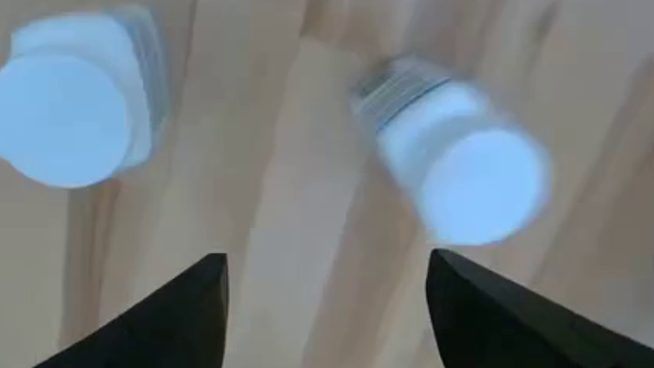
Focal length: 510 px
closer: the spot at pixel x=21, y=96 or the spot at pixel x=398, y=5 = the spot at pixel x=21, y=96
the spot at pixel x=264, y=258 depth value = 26.0cm
range to the spot at pixel x=576, y=192 = 27.2cm
distance from camera to the spot at pixel x=216, y=200 = 24.1cm
true distance the spot at pixel x=576, y=192 to the spot at pixel x=21, y=96 = 25.5cm
